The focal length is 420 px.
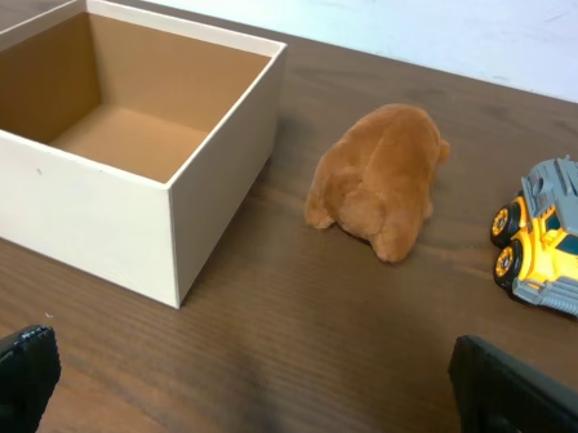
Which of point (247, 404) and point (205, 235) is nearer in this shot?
point (247, 404)

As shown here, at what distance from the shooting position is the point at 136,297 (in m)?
0.26

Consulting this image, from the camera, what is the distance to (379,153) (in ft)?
0.92

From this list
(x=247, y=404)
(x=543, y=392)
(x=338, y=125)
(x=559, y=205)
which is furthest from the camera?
(x=338, y=125)

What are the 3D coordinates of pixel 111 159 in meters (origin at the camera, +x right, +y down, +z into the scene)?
(-0.154, -0.050, 0.349)

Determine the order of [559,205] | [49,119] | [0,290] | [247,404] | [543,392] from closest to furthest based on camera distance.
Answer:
[543,392] < [247,404] < [0,290] < [559,205] < [49,119]

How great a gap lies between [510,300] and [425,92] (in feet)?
0.98

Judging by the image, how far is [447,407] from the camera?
24.4cm

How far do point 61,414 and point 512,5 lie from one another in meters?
0.59

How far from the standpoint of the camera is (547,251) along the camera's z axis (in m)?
0.28

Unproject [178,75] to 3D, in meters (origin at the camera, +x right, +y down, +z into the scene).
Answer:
(-0.097, -0.124, 0.358)

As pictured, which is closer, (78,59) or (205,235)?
(205,235)

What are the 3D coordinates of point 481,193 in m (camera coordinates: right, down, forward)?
(0.171, -0.020, 0.390)

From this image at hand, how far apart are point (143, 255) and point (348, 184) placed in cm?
14.1

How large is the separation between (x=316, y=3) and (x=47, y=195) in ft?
1.54

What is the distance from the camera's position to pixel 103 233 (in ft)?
0.75

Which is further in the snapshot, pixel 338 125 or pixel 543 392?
pixel 338 125

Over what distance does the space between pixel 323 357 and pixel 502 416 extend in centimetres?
17.5

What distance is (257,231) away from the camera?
31.7 cm

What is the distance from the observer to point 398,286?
0.30m

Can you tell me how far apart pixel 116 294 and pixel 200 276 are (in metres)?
0.06

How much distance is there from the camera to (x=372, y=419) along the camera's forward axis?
0.23 m

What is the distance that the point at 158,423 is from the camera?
21.1cm
